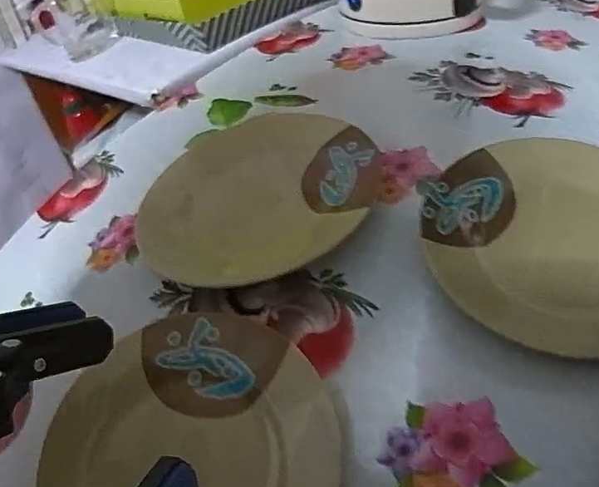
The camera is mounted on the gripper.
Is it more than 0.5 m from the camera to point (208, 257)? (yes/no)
No.
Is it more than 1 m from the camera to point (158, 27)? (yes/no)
No.
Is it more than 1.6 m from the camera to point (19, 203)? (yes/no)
No.
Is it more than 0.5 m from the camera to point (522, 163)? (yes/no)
No.
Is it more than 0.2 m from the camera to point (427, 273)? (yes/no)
Yes.
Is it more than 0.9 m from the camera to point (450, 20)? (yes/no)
No.
